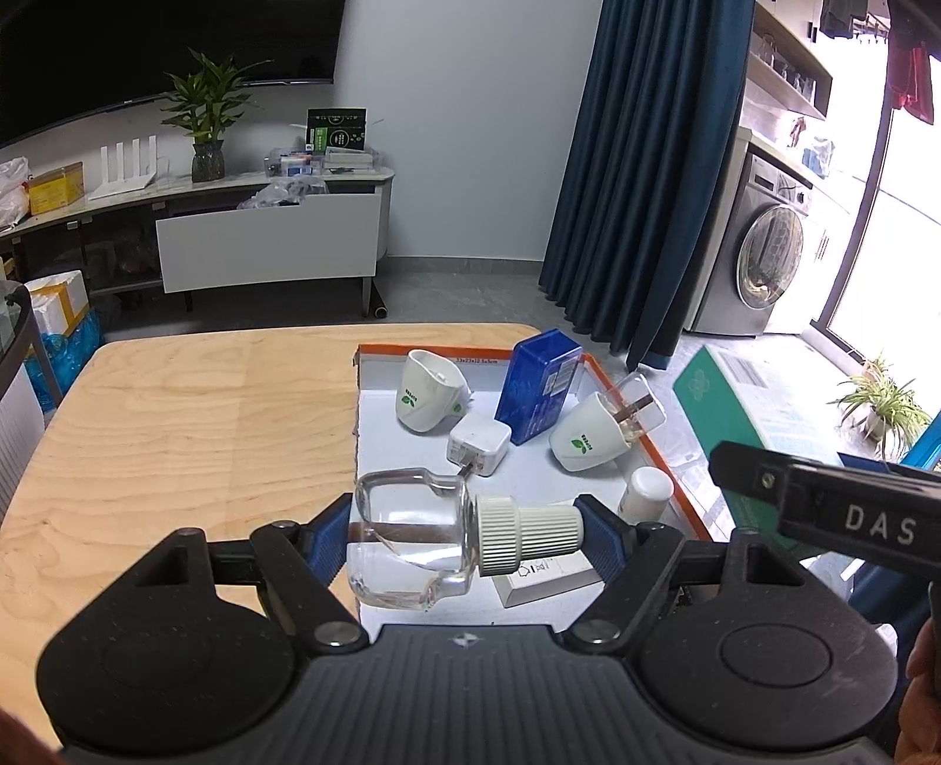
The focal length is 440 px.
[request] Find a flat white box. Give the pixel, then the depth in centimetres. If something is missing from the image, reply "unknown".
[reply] <545, 581>, 24.5 cm
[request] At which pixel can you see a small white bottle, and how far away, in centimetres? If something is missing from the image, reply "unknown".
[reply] <644, 492>, 27.3 cm
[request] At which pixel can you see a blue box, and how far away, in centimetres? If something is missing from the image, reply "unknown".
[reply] <537, 385>, 34.0 cm
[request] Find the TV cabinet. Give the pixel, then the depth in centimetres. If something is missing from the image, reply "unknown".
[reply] <264, 234>, 97.8 cm
